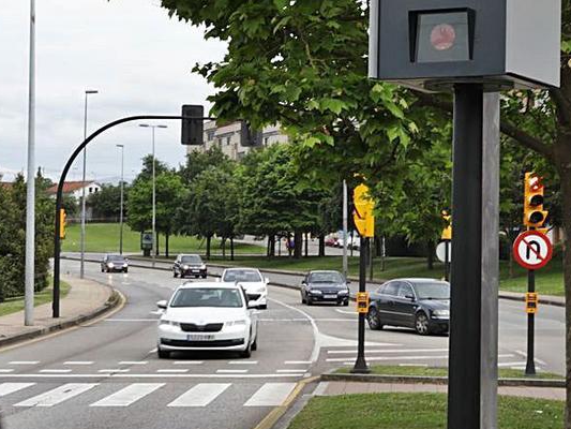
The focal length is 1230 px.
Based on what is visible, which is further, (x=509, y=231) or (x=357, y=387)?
(x=509, y=231)

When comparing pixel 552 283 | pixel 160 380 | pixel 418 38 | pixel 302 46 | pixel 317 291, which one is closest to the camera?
pixel 418 38

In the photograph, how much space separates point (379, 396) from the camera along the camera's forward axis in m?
16.8

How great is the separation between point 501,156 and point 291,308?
34971mm

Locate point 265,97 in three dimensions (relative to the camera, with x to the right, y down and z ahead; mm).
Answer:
(-151, -866, 9081)

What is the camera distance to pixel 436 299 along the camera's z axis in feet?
108

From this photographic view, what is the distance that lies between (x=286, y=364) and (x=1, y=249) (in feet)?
102

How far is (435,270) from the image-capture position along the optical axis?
8022cm

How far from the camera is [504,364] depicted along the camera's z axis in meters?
24.1

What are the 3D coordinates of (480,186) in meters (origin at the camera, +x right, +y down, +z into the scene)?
(0.80, -0.12, 5.09)

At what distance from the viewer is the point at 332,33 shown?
9408 mm

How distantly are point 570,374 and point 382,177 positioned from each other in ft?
7.89

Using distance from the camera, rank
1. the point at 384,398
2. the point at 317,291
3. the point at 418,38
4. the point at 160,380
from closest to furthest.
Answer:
the point at 418,38, the point at 384,398, the point at 160,380, the point at 317,291

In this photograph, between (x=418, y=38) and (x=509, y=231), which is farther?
(x=509, y=231)

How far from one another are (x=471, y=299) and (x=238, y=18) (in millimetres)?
4780

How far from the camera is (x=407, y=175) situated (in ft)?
37.9

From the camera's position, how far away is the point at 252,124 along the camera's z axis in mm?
9454

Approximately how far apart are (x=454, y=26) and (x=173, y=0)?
5371 mm

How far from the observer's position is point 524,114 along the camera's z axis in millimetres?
12506

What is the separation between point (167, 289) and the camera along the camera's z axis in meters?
68.7

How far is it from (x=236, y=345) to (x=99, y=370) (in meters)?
3.63

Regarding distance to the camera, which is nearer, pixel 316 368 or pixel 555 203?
pixel 316 368

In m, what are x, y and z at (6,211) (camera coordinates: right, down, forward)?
(-11.89, -0.11, 52.15)
